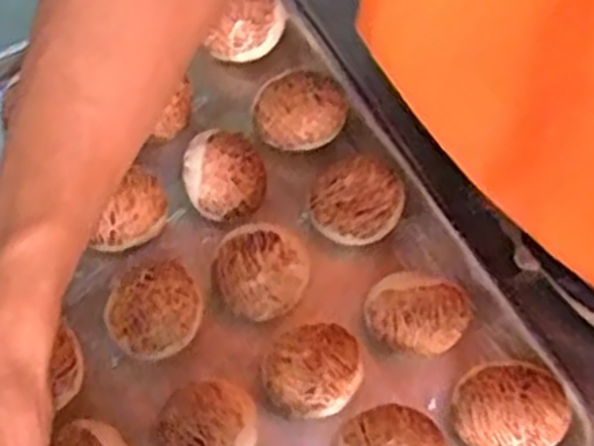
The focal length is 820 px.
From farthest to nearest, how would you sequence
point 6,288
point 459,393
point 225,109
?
point 225,109
point 459,393
point 6,288

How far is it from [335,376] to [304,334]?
2.9 centimetres

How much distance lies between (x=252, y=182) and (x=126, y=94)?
0.14 meters

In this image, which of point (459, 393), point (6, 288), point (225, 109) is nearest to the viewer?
point (6, 288)

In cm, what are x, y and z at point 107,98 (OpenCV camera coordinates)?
(-8.7, -5.7, 37.4)

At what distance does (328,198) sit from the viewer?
20.08 inches

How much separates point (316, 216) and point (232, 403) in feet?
0.44

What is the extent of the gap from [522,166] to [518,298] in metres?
0.17

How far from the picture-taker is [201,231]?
52.1 centimetres

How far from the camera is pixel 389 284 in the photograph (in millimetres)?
487

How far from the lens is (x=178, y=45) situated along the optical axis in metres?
0.39

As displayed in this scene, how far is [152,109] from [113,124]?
0.02 metres

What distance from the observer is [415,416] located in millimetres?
449

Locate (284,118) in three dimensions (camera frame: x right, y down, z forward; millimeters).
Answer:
(-9, -65, 528)

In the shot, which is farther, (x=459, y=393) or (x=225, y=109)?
(x=225, y=109)

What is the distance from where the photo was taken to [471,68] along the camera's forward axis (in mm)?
374

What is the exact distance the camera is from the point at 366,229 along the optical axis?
506 mm

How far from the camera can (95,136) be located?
37.3 centimetres

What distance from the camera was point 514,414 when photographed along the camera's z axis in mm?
458

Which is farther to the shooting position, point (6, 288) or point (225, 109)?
point (225, 109)

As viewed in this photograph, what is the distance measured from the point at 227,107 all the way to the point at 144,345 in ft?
0.61

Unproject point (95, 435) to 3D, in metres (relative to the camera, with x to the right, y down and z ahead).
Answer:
(-0.106, 0.113, 0.419)
